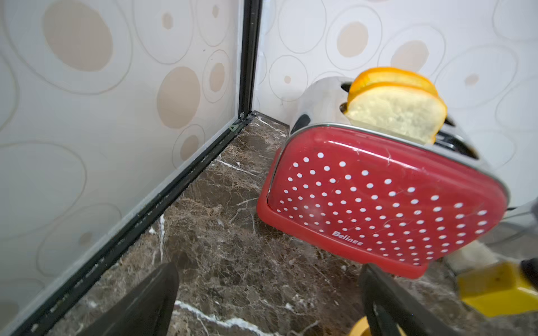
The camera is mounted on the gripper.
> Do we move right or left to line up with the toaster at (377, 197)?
right
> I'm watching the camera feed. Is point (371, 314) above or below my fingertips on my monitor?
below
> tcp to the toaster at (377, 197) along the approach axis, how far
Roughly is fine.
about 4 inches
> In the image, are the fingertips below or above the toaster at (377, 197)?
below
